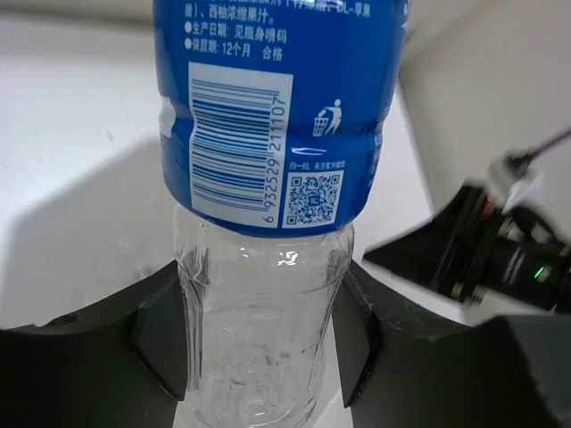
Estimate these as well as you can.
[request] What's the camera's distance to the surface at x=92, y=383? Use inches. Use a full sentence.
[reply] Relative to the camera, the surface at x=92, y=383 sits at a depth of 2.4 in.
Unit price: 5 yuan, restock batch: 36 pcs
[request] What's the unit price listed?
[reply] 5 yuan
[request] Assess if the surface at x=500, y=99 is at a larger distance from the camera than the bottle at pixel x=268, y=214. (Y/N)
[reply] Y
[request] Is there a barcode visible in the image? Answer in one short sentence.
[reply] Yes, there's a barcode on the blue label.
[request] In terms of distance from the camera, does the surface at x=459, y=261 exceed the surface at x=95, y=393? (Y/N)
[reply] Y
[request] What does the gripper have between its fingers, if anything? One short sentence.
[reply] It has the clear lower part of a plastic bottle with a blue label between its fingers.
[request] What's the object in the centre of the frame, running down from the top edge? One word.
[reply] Bottle
